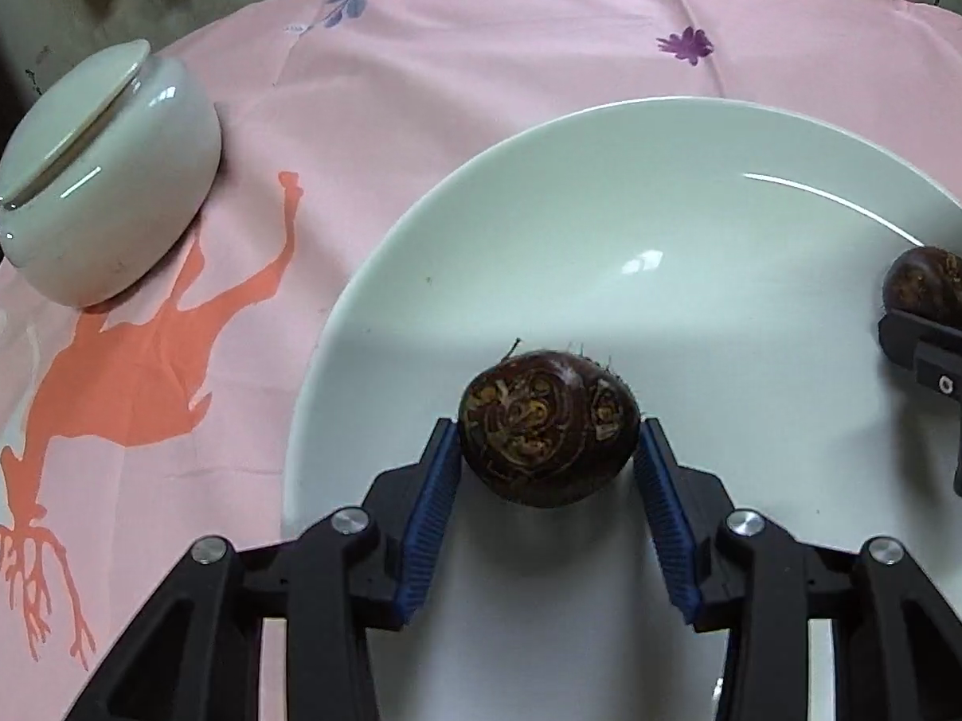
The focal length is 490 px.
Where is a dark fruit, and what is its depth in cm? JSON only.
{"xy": [547, 426], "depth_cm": 10.8}
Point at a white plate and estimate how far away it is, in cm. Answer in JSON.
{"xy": [689, 243], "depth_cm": 15.9}
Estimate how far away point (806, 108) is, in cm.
20.2
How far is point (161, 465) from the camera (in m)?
0.126
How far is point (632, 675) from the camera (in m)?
0.096
